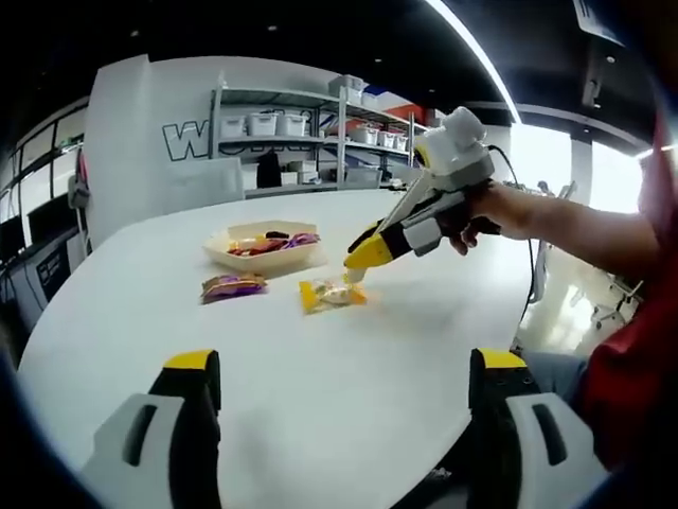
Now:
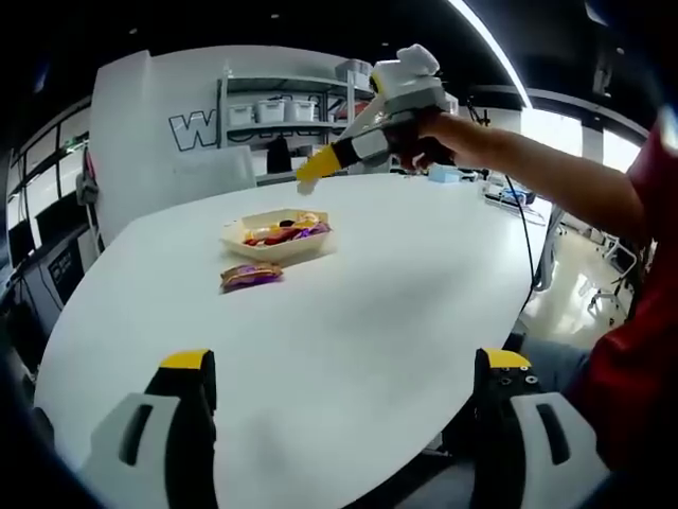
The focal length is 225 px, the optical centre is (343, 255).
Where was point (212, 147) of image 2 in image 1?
[203, 159]
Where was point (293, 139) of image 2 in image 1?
[284, 154]
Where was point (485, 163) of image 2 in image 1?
moved
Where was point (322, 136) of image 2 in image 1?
[312, 151]
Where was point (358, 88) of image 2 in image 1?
[350, 104]
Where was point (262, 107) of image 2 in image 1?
[254, 120]
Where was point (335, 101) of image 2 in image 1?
[326, 117]
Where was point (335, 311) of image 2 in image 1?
[322, 325]
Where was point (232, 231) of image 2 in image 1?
[217, 241]
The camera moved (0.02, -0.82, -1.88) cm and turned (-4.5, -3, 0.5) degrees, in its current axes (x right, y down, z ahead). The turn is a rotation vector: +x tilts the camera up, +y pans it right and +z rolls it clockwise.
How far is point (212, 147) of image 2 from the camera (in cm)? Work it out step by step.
In image 1: (203, 159)
Lens distortion: too large to triangulate
Depth by eye ≈ 205.5 cm
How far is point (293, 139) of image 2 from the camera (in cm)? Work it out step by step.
In image 1: (284, 154)
Lens distortion: too large to triangulate
Depth by eye ≈ 259.3 cm
